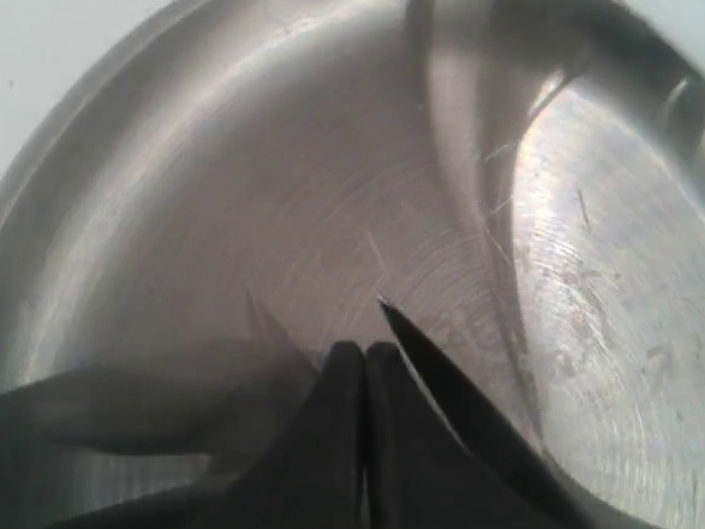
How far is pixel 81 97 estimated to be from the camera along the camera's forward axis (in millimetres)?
113

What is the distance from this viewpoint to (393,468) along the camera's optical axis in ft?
0.248

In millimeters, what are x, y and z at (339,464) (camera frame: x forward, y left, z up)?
(77, 2, -25)

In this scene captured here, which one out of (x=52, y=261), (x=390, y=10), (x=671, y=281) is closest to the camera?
(x=52, y=261)

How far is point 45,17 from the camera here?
0.375ft

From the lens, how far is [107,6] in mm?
118

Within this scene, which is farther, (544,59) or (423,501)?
(544,59)

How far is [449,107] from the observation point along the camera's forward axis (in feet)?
0.502

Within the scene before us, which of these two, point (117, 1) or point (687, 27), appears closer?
point (117, 1)

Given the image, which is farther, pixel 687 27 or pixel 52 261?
pixel 687 27

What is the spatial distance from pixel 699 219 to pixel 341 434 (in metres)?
0.155

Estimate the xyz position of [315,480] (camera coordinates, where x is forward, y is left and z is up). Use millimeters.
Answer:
(73, 4, -26)

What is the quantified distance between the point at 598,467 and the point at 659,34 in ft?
0.452

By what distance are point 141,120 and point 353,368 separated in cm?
6.6

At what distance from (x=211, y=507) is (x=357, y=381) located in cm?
3.6

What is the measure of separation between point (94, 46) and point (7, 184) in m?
0.032

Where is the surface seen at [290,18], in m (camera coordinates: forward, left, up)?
(0.136, 0.015, 0.058)

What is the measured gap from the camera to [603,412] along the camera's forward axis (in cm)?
15.4

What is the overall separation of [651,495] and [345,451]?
113mm

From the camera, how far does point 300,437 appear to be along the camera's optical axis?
8.3cm

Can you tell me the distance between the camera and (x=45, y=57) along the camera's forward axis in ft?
0.369

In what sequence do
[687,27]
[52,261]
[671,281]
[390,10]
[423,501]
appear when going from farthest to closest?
[687,27]
[671,281]
[390,10]
[52,261]
[423,501]

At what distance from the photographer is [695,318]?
0.176 m
